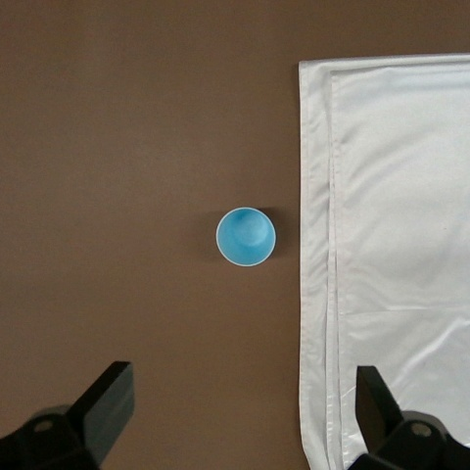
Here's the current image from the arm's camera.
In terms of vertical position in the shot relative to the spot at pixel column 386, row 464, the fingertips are further up.
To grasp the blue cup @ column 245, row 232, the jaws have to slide left.
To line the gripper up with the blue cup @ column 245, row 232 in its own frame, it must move 37 mm up.
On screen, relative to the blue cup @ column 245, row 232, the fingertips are lower.
